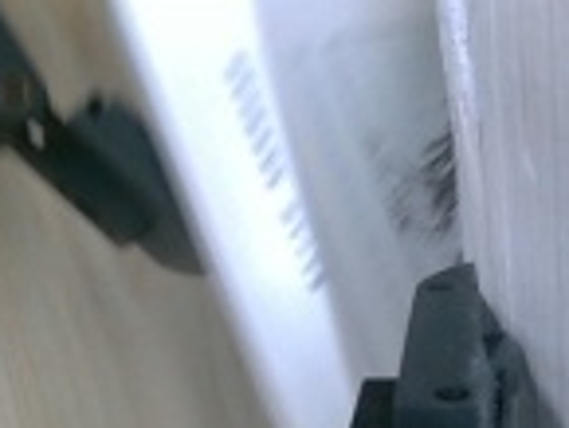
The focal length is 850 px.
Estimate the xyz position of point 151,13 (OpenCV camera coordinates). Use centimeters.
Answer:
(-2.0, -3.2, 15.0)

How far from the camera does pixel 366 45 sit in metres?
0.16

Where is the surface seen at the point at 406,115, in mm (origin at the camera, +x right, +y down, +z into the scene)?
(23, -18, 161)

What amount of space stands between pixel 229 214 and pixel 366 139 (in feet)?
0.09

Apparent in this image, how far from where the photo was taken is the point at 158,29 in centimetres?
15.0

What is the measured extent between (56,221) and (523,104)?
0.16 m

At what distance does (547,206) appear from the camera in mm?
85

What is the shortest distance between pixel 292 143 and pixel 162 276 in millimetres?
72

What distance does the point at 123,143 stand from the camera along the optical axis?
0.17 m

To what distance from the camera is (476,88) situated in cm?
9.1

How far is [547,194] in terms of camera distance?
0.09 meters

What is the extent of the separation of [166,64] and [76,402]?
9.0 centimetres

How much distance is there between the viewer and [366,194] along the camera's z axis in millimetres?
153

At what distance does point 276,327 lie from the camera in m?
0.14

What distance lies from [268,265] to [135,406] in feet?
0.23

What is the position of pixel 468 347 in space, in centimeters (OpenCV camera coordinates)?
(1.9, 1.3, 8.4)

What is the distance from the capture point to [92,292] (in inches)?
8.45
